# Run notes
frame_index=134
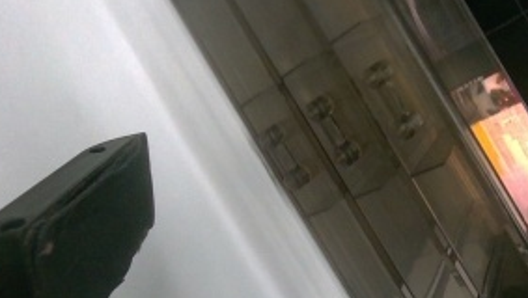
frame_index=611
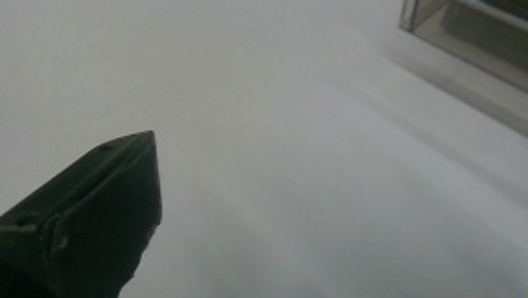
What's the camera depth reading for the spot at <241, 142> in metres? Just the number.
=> 0.197
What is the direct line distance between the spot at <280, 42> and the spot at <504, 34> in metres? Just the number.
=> 0.128
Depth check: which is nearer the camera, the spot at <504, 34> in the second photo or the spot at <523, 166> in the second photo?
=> spot at <504, 34> in the second photo
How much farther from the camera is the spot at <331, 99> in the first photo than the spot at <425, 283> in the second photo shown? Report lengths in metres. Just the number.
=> 0.040
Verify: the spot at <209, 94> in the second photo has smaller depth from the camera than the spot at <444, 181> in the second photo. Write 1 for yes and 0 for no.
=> 0
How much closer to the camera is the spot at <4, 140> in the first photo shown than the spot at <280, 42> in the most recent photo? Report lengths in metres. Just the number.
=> 0.089
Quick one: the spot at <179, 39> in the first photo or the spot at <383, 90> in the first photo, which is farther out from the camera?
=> spot at <179, 39> in the first photo
